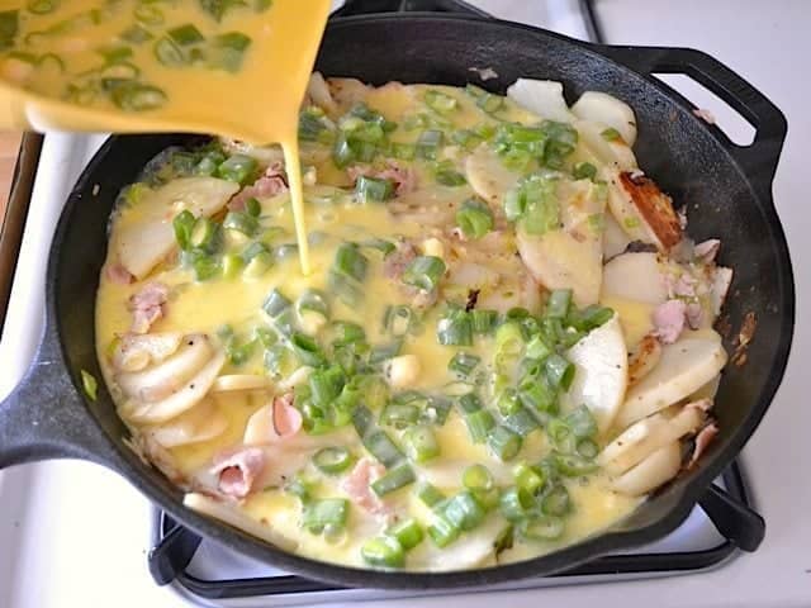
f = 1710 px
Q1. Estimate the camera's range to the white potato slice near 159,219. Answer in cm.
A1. Around 73.0 centimeters.

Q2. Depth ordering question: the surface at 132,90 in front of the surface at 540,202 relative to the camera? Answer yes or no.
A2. Yes.

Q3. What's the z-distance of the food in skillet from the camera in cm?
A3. Around 69.3 centimeters.

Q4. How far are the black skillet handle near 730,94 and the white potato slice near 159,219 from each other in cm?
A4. Around 24.7 centimeters.

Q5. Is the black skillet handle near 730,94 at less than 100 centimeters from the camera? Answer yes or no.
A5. Yes.

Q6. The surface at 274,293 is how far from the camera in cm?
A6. Around 69.4 centimeters.

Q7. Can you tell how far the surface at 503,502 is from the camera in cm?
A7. Around 64.8 centimeters.

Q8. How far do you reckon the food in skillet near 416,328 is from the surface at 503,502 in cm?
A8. Around 8.6 centimeters.

